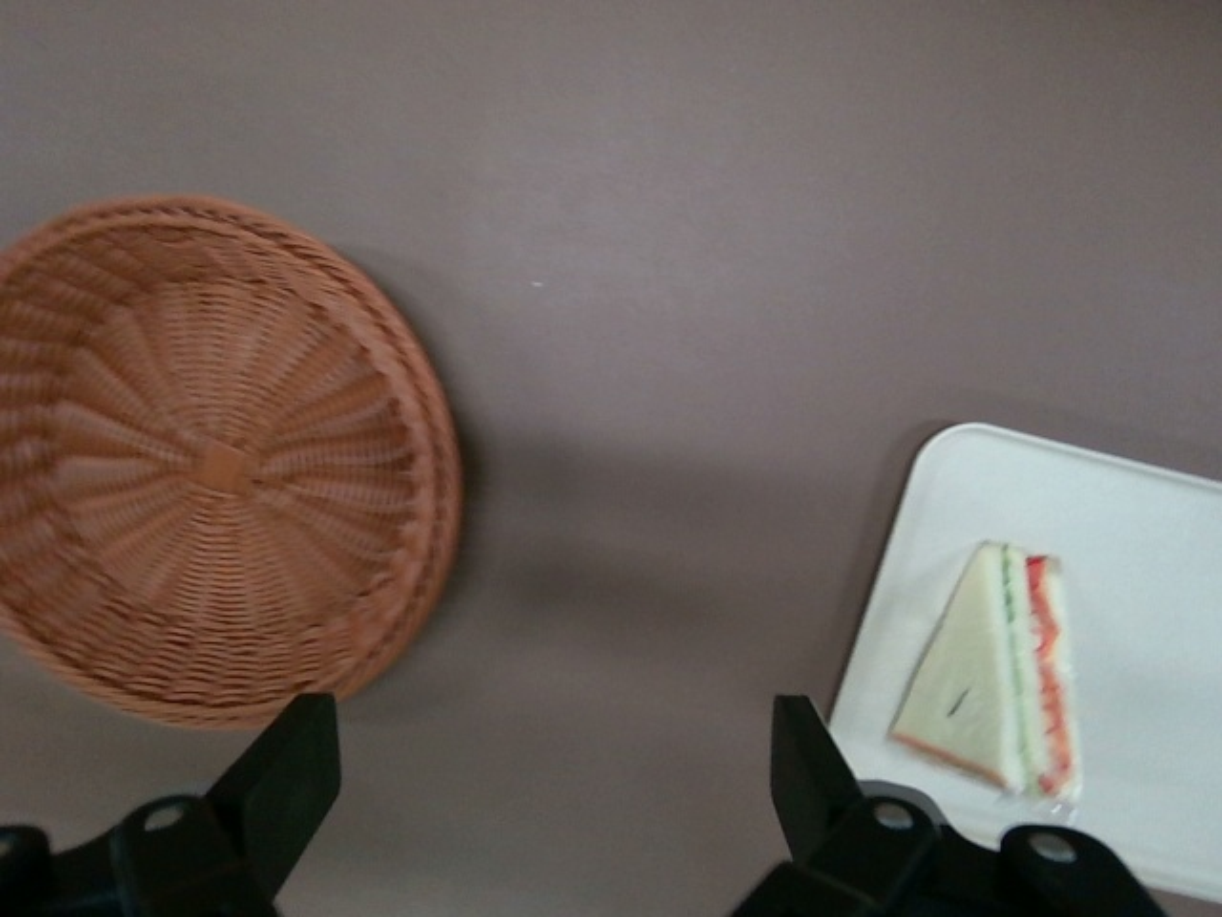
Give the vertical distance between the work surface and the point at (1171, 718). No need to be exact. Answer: 0 cm
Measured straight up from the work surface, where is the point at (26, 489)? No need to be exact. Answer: 2 cm
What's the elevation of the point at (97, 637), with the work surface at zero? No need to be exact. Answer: 4 cm
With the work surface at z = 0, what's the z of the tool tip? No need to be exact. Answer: 29 cm
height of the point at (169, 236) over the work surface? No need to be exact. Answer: 4 cm
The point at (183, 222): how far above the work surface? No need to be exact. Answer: 5 cm
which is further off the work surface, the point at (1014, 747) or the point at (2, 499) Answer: The point at (1014, 747)
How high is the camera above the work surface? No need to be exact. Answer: 44 cm
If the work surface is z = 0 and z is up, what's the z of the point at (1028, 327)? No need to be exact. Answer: 0 cm
